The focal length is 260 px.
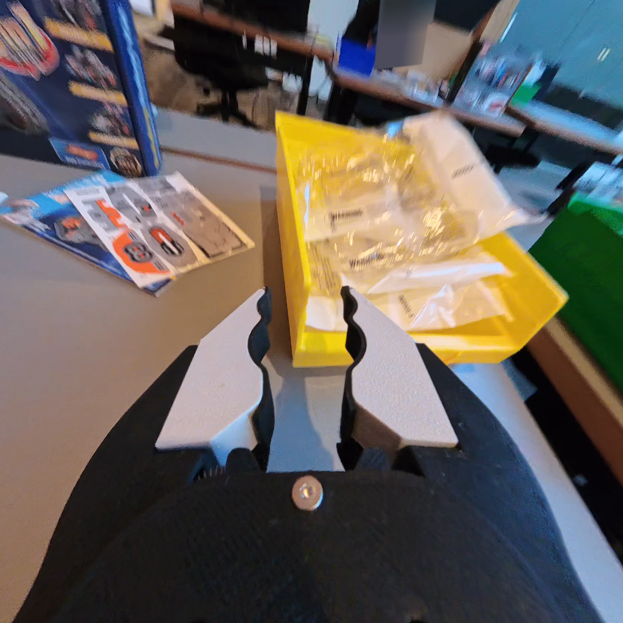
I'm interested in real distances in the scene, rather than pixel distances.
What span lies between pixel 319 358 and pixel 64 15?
36.2cm

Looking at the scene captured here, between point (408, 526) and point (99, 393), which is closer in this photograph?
point (408, 526)

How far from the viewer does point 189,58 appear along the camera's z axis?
1725 millimetres

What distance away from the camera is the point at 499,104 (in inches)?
60.95

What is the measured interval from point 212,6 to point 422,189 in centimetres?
160.6

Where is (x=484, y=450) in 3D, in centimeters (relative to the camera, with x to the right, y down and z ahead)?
(4.0, 3.2, 6.1)

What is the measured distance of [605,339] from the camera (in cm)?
29.1

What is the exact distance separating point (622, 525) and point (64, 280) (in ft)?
1.709

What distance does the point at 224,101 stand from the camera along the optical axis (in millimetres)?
1986

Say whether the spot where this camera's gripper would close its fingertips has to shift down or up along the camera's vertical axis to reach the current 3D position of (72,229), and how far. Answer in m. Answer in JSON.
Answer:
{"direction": "up", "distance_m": 0.068}

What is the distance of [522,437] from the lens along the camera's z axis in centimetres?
23.8

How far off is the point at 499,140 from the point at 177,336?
2.769 meters

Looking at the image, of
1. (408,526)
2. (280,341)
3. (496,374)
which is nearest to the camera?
(408,526)

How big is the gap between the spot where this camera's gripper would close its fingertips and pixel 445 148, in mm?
258

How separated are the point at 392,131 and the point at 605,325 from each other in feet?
1.067

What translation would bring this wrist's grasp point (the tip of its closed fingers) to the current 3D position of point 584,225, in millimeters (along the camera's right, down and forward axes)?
(325, -89, 156)

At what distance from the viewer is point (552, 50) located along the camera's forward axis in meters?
3.244

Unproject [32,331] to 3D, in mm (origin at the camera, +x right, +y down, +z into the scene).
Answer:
(-208, 15, 195)

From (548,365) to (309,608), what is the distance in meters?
0.386

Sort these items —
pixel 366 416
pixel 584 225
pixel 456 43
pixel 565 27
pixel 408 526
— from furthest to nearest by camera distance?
pixel 565 27
pixel 456 43
pixel 584 225
pixel 366 416
pixel 408 526

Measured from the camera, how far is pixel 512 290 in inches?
9.03

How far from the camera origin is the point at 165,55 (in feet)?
10.463

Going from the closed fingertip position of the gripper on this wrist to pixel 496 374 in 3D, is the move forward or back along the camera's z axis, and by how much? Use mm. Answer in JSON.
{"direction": "forward", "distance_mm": 125}

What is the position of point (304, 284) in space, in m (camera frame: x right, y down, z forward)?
(-0.004, -0.016, 0.149)

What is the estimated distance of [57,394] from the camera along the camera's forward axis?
174mm

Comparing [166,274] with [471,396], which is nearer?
[471,396]

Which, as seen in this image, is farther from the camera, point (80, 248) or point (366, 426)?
point (80, 248)
